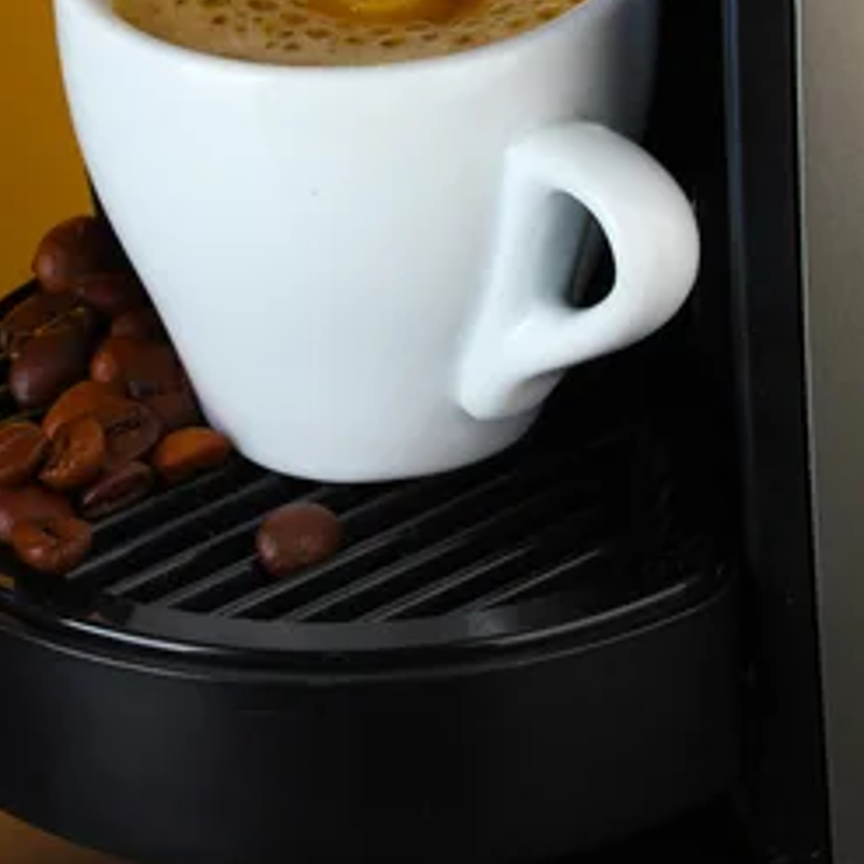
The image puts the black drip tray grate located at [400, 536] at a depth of 616mm.
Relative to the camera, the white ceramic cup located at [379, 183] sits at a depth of 593mm.
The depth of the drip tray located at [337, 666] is 589mm.
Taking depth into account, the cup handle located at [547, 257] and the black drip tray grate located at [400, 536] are 36mm apart.
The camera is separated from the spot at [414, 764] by 591mm.
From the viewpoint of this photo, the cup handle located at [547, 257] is 604mm away.
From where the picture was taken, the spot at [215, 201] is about 602mm away.
